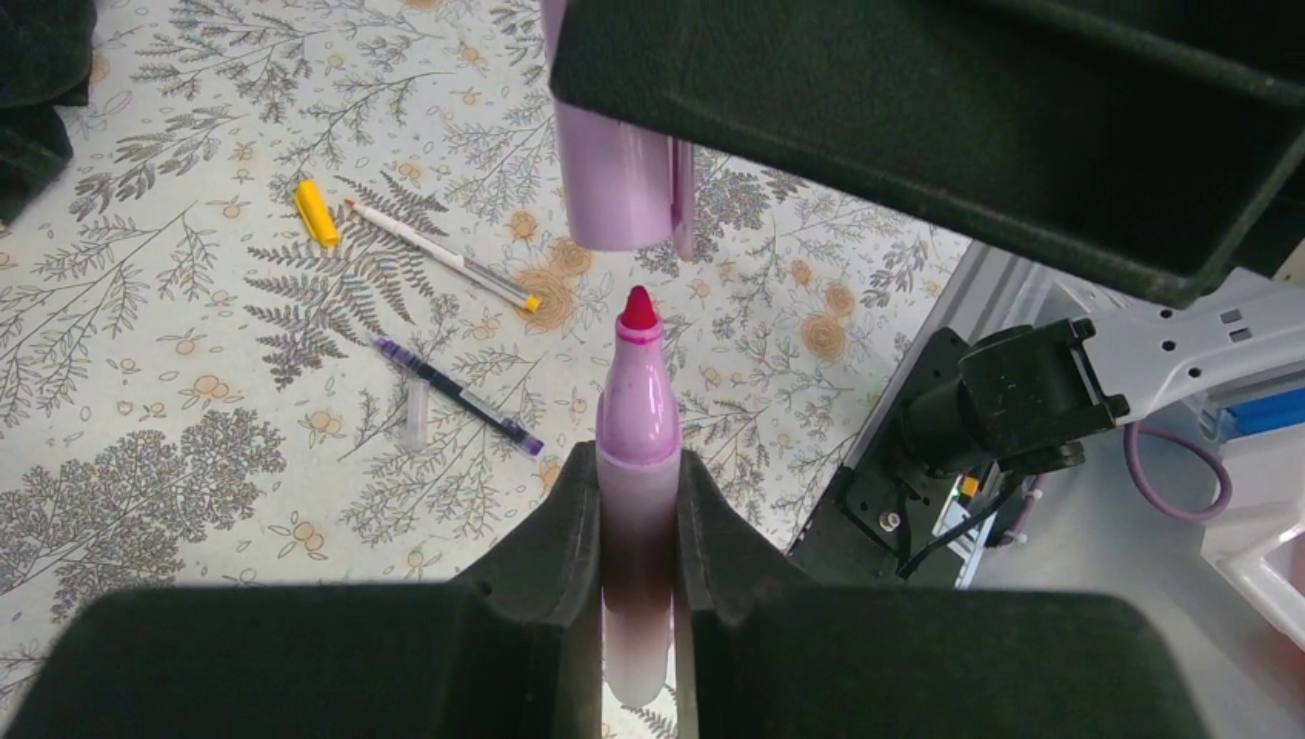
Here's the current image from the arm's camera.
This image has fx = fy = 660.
the white pen at column 477, row 273 or the lilac pen at column 636, row 430 in front = The lilac pen.
camera depth of the yellow cap at column 314, row 214 = 39.6 centimeters.
the lilac pen at column 636, row 430 width across = 1.3 centimeters.
